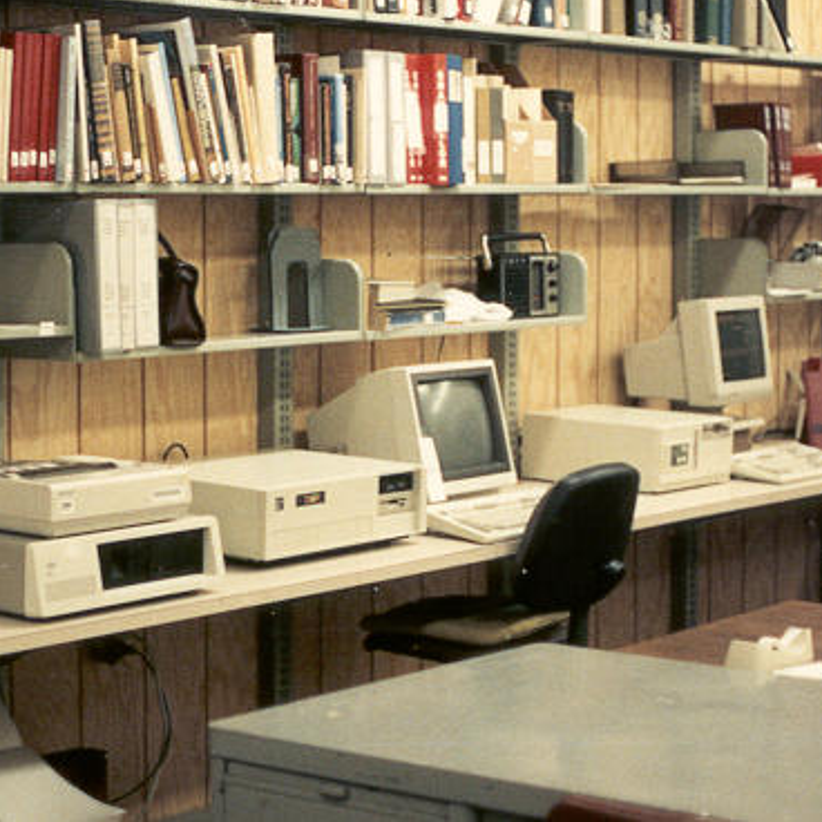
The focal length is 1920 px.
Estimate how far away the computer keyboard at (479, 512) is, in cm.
429.3
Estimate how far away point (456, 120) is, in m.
4.645
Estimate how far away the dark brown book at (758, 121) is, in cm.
567.2
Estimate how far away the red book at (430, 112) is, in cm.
457.0
